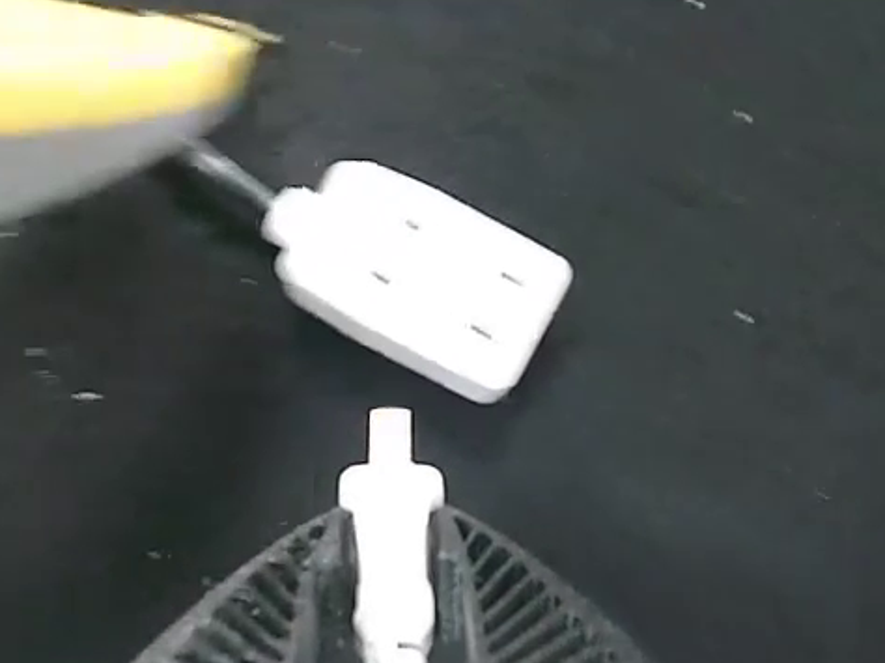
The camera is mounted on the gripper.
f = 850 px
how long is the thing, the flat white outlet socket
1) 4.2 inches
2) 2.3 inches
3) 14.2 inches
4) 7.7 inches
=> 2)
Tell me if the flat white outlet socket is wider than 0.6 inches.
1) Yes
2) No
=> 1)
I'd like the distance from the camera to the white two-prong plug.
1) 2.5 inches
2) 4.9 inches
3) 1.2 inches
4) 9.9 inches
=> 2)
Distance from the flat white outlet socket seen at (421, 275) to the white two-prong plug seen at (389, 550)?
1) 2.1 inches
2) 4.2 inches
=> 1)
